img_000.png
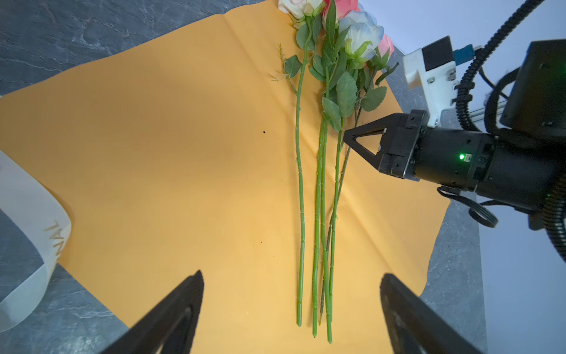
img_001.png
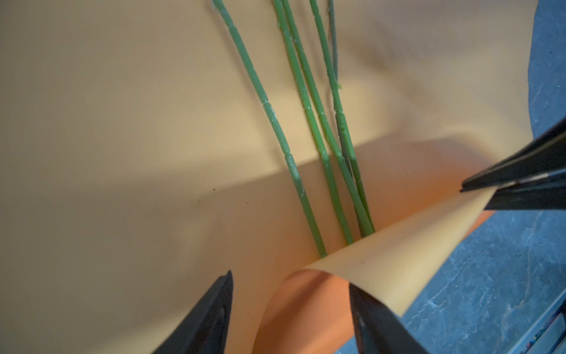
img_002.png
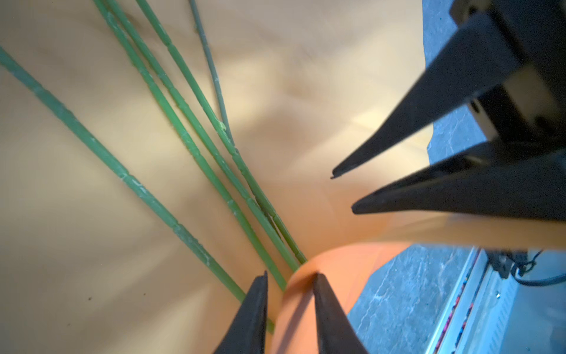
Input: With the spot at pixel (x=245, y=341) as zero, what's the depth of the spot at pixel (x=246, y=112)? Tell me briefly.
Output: 9.5 cm more distance.
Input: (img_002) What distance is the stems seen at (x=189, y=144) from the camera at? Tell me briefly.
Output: I'd say 13.2 cm.
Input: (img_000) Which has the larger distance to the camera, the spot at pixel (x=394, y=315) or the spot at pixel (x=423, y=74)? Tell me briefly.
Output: The spot at pixel (x=423, y=74), I'd say.
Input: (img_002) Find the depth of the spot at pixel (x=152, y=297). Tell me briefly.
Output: The spot at pixel (x=152, y=297) sits about 11.7 cm away.
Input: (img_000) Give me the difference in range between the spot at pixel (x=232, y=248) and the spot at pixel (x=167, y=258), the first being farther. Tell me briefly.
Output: Estimated 3.2 cm.
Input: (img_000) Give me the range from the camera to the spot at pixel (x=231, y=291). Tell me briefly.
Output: Estimated at 23.1 cm.
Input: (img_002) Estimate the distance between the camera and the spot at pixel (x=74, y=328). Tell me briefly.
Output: 10.1 cm, roughly.
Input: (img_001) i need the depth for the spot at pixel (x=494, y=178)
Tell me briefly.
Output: It's 11.2 cm away.
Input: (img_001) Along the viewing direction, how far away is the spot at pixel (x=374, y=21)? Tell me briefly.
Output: Roughly 19.1 cm.
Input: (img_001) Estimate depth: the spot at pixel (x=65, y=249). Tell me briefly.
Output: It's 10.9 cm away.
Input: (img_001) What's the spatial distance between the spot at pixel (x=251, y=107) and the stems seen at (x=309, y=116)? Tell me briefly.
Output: Roughly 4.6 cm.
